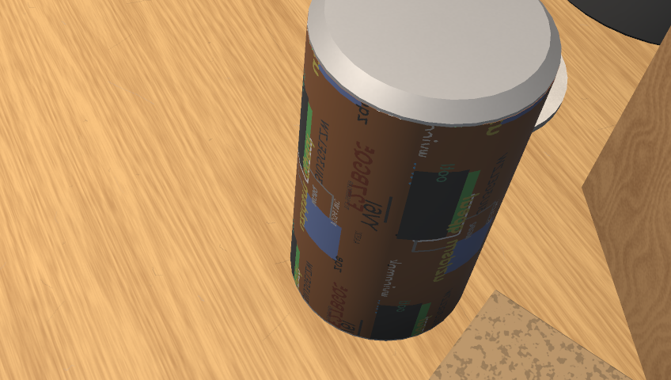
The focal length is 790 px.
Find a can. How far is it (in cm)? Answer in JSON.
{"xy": [410, 150], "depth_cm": 19.3}
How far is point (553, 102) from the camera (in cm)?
35.2
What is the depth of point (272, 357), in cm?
27.3
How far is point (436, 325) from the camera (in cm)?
28.1
